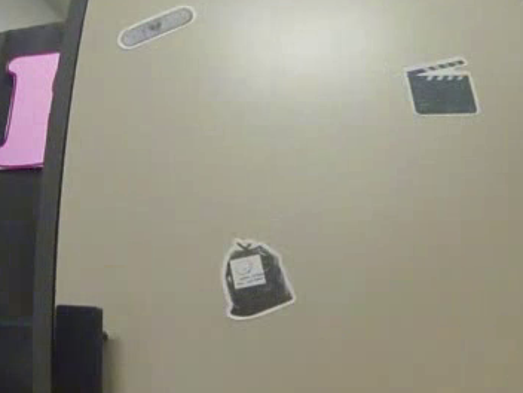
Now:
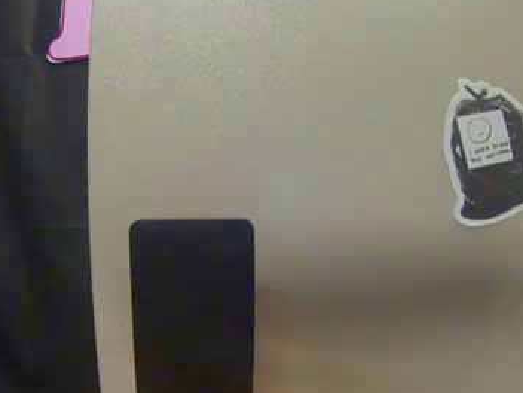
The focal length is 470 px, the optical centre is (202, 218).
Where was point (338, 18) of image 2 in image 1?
[163, 182]
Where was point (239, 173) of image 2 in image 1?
[89, 286]
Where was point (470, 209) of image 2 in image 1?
[236, 310]
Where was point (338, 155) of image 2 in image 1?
[151, 277]
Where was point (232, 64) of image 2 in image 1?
[91, 212]
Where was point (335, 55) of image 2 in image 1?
[157, 209]
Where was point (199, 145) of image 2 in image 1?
[66, 266]
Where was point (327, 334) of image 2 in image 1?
out of view
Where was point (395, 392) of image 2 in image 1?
out of view
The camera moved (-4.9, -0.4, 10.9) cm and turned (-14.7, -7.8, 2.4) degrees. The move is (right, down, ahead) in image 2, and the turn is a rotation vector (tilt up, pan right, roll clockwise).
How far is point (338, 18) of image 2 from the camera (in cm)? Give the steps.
Match in image 1: (163, 182)
Lens distortion: too large to triangulate
Depth ≈ 18.9 cm
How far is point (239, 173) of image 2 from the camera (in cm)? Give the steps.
Match in image 1: (89, 286)
Lens distortion: too large to triangulate
Depth ≈ 20.2 cm
